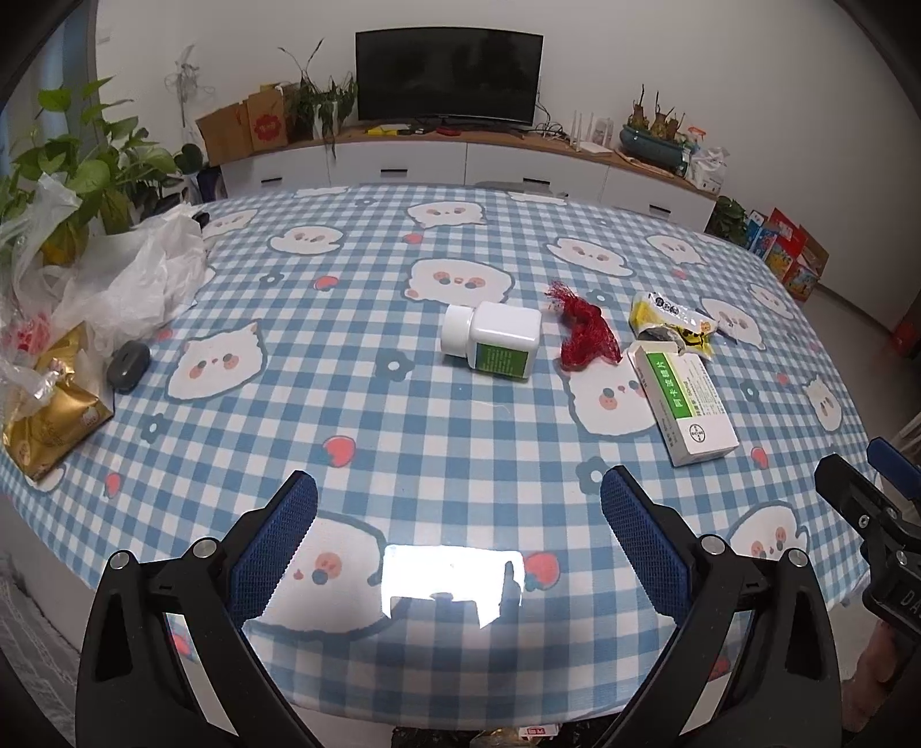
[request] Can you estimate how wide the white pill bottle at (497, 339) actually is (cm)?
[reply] 6.7 cm.
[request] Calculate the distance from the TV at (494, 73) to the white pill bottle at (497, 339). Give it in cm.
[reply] 137.9 cm.
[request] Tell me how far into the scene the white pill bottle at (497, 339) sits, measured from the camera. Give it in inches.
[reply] 9.2 in.
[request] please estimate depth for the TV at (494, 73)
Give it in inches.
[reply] 38.9 in.
